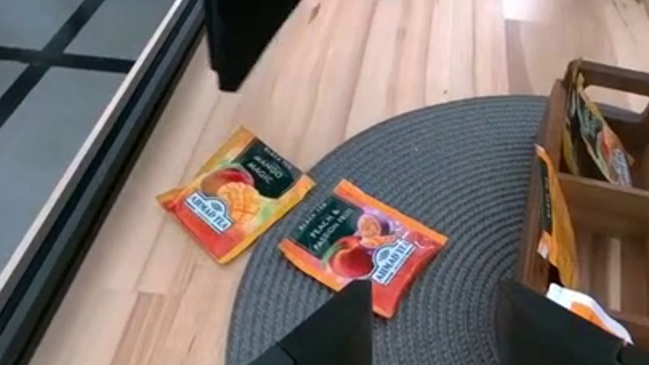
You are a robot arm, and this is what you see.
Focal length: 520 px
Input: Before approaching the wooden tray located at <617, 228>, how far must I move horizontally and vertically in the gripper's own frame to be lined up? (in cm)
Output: 12.1 cm right; 5.3 cm down
